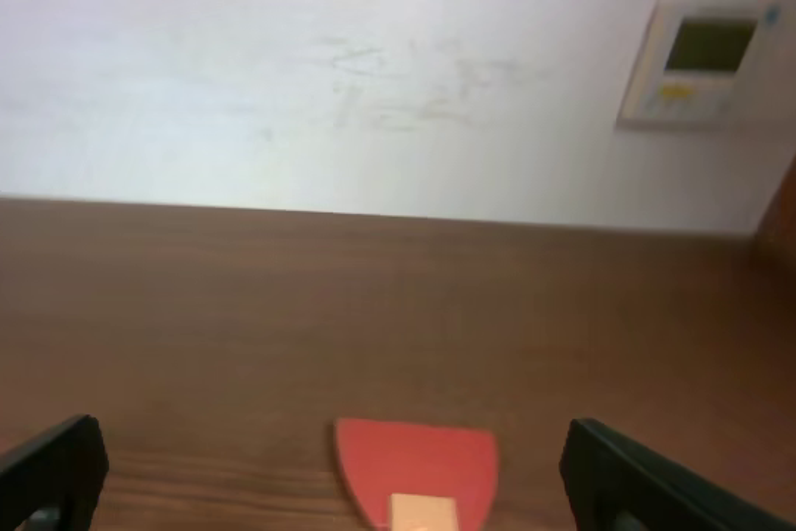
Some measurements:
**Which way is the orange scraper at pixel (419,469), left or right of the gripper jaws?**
right

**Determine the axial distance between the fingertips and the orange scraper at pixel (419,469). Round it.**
13 cm

